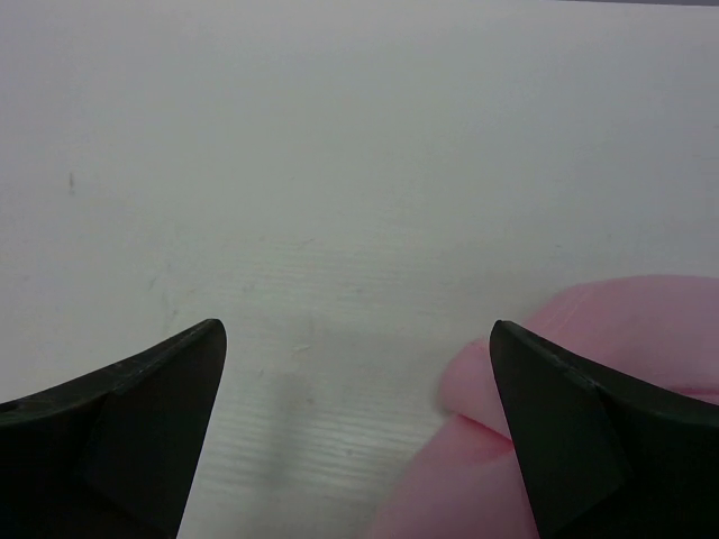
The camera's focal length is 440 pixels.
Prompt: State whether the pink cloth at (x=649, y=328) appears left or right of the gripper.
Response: right

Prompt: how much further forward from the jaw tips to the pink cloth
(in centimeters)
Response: 2.1 cm

